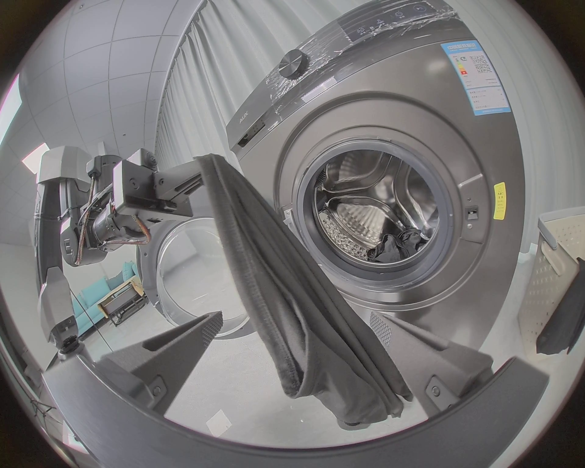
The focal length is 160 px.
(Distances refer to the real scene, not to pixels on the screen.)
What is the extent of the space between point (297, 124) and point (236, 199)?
0.237m

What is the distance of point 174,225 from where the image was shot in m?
0.342

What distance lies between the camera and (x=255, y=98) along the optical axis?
0.962 ft

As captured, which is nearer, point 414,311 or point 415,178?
point 414,311

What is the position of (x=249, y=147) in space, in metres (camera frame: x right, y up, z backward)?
(-0.116, 0.229, -0.380)

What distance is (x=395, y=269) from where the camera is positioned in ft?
1.137

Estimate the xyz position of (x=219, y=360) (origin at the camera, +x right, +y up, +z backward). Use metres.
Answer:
(-0.362, -0.629, -0.606)

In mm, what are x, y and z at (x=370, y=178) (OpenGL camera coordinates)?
(266, 192, -494)

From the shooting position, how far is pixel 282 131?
29.8cm

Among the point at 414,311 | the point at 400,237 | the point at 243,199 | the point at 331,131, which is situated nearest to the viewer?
the point at 243,199

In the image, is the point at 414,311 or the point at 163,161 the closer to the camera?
the point at 414,311

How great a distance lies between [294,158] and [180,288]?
44.9 centimetres

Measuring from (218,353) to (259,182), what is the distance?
2.801 feet

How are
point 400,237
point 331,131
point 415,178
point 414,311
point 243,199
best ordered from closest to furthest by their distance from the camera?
point 243,199 < point 331,131 < point 414,311 < point 415,178 < point 400,237

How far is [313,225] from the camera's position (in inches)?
16.57

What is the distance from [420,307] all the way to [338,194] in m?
0.478

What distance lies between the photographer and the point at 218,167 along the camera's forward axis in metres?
0.131

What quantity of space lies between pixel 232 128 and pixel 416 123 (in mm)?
438

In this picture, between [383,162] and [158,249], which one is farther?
[383,162]

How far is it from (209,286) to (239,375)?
463 mm

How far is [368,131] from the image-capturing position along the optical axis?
0.213m

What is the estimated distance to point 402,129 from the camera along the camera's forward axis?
180 mm

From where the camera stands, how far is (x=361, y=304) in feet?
1.272
